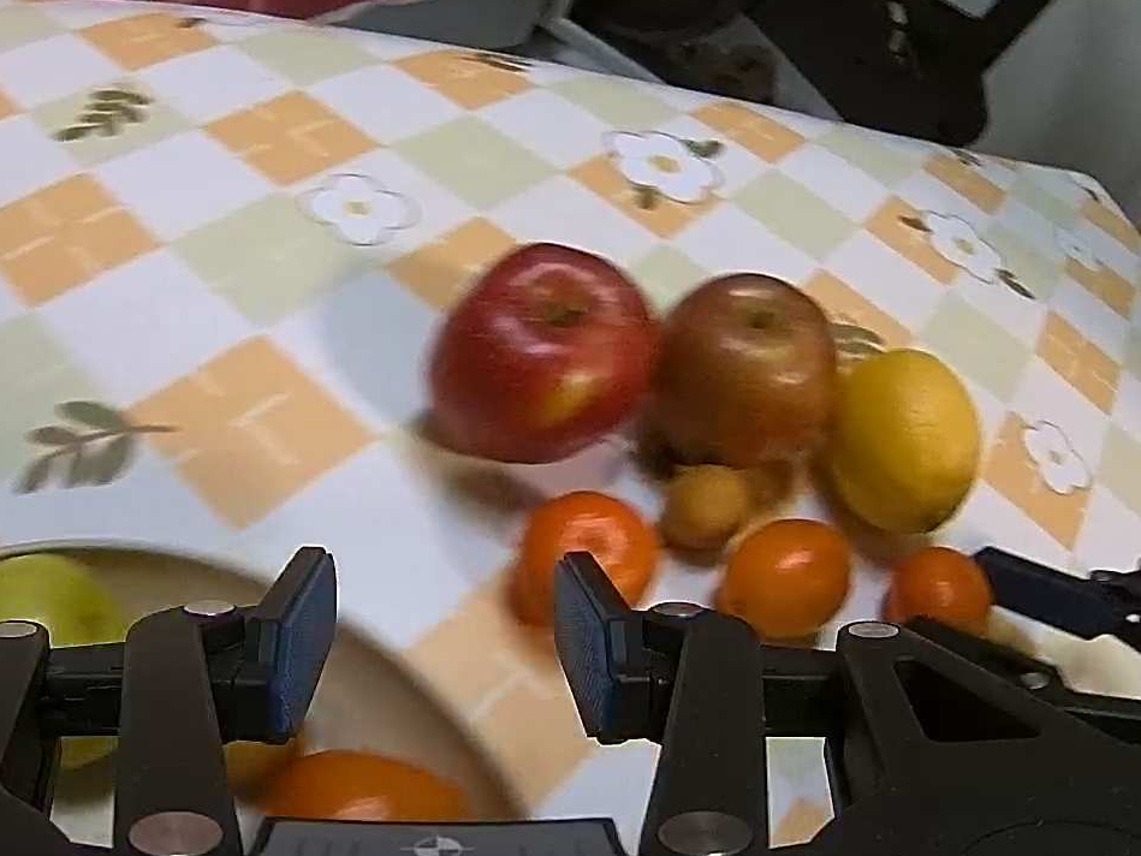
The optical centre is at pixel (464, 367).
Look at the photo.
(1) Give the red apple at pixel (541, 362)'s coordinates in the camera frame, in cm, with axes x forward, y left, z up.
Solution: (23.8, -2.7, -0.1)
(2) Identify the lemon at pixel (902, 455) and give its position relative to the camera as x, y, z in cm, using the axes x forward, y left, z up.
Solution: (25.8, -14.6, -3.1)
